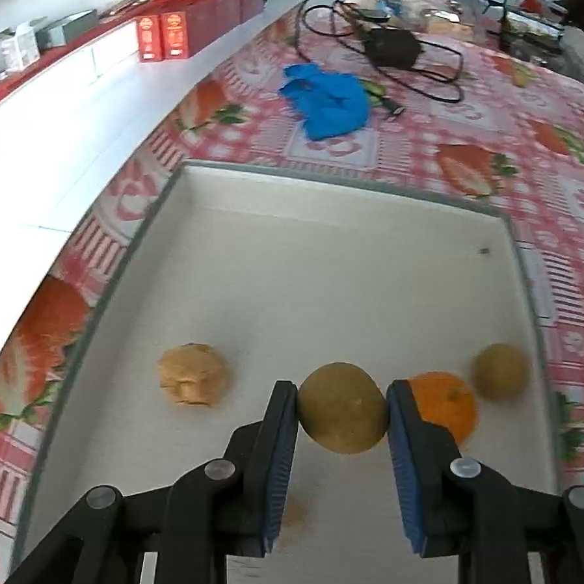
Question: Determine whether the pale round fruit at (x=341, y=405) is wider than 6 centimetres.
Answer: no

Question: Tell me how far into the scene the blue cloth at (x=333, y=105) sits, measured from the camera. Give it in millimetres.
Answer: 341 millimetres

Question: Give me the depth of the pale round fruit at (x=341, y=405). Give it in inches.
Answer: 4.2 inches

